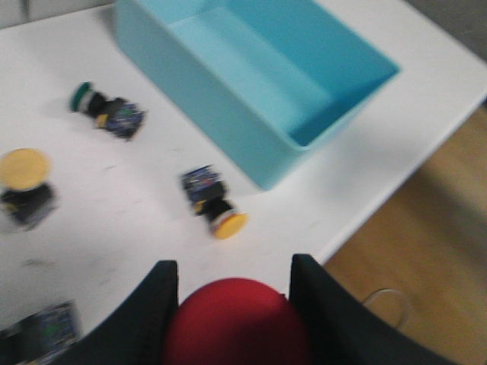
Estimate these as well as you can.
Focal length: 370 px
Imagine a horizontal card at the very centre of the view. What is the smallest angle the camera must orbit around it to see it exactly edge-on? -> 54°.
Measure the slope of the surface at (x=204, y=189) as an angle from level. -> 4°.
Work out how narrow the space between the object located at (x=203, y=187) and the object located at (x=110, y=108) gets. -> 103 mm.
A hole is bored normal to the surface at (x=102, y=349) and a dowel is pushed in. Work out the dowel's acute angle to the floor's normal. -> 45°.
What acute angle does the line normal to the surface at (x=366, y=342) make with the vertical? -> 51°.
